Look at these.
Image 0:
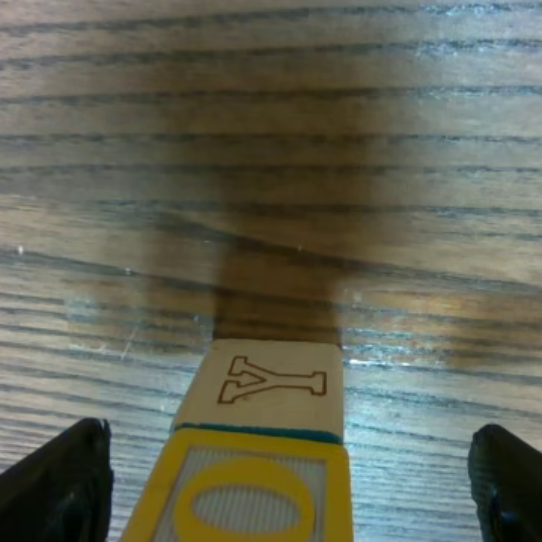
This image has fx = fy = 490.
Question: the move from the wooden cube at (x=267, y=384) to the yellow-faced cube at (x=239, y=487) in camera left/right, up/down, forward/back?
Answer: left 0.002 m, down 0.010 m, back 0.023 m

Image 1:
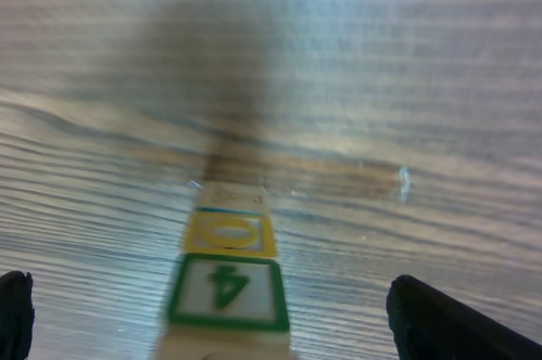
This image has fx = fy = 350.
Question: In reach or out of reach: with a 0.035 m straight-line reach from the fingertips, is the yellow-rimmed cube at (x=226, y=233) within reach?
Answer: yep

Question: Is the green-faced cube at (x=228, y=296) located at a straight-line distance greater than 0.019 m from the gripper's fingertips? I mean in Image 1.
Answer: nope

